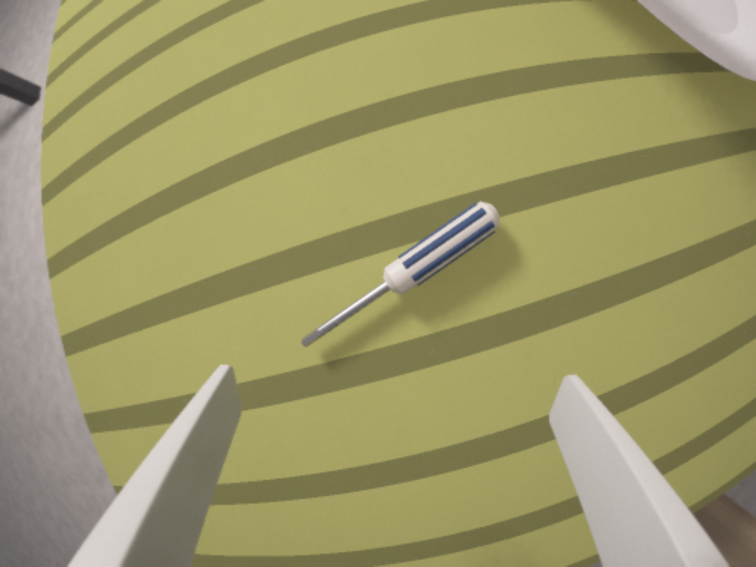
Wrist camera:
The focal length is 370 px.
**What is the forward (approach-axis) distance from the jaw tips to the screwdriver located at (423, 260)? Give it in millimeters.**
69 mm.

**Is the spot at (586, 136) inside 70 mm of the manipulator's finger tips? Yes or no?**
No

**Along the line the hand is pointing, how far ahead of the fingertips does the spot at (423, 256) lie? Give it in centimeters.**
About 7.0 cm along the axis.

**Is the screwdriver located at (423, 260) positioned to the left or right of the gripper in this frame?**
Looks like right.

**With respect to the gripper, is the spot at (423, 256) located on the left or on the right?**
Looks like right.

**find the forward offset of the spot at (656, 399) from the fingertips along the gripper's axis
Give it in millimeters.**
Around 43 mm forward.

